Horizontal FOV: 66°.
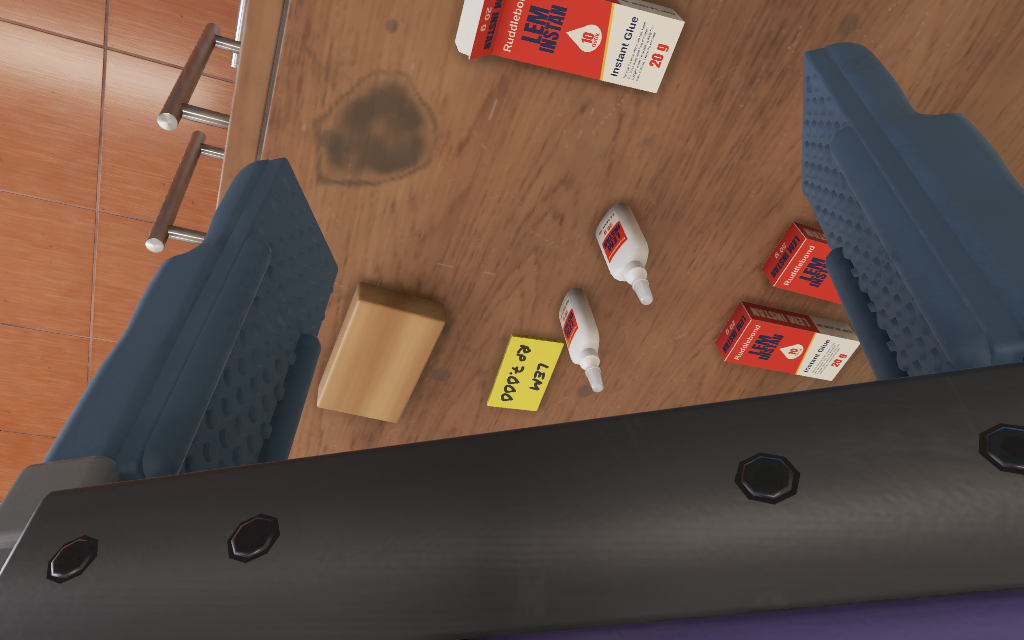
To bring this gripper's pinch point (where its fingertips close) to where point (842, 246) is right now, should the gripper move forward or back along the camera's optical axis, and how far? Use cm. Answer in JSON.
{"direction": "back", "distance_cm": 2.5}

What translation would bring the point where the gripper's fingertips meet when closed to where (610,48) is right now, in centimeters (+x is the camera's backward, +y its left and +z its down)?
(-26.6, -4.6, -11.6)

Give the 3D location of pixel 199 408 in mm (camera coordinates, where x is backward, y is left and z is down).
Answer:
(-103, 41, 12)

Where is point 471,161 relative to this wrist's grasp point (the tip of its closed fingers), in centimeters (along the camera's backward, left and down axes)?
(-32.0, 3.1, -6.7)

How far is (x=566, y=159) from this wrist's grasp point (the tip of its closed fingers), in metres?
0.336

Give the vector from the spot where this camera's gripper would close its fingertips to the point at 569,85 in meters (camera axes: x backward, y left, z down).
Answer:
(-0.299, -0.027, -0.106)

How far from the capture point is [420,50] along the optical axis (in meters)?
0.426

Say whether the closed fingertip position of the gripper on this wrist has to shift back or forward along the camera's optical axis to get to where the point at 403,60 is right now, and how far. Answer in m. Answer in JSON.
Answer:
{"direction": "forward", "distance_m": 0.277}

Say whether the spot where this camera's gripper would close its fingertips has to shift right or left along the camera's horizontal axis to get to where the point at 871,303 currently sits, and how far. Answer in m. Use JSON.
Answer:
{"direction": "right", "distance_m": 0.047}

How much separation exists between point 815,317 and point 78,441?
565 mm

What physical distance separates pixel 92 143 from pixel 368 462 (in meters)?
1.438

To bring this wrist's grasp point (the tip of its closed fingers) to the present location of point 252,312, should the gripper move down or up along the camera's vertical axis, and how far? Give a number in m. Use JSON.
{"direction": "down", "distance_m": 0.027}

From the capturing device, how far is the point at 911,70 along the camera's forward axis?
0.472 metres

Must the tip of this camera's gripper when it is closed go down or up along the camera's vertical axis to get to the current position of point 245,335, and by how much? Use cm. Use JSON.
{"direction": "down", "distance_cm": 3.1}

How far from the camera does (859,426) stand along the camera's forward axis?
0.204 feet

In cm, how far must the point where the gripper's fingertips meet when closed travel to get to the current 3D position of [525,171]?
33.5

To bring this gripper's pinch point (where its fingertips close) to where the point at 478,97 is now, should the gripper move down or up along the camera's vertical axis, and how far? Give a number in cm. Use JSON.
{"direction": "up", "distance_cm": 9.8}

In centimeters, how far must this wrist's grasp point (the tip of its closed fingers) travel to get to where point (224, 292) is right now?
6.4

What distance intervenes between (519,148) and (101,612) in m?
0.426

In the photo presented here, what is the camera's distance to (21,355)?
5.065 ft
